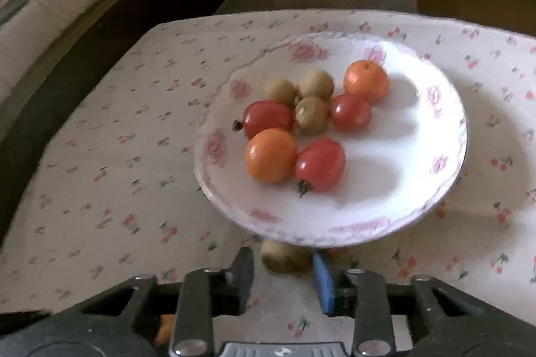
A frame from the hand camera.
farther item, the orange at (x=271, y=154) vs the cherry-print cloth	the cherry-print cloth
true width of the small round brown fruit at (x=313, y=112)	2.4 centimetres
gripper opening for the orange at (x=271, y=154)	3.4 centimetres
the small round brown fruit at (x=313, y=112) distance from viewpoint	20.6 centimetres
